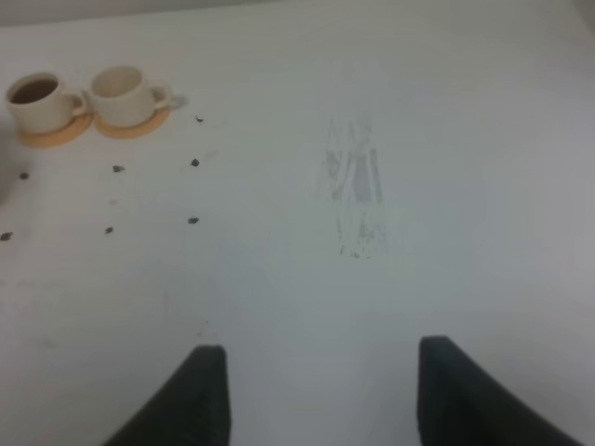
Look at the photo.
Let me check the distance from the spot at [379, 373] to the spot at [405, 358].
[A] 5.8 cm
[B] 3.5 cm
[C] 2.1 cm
C
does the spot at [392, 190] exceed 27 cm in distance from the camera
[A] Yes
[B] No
A
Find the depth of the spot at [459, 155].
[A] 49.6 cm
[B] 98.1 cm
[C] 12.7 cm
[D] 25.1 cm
A
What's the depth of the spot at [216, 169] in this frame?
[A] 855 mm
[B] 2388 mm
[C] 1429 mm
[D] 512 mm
D
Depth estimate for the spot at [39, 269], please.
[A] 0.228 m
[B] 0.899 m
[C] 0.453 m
C
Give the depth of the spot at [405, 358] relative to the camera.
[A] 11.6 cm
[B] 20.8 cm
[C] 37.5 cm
C
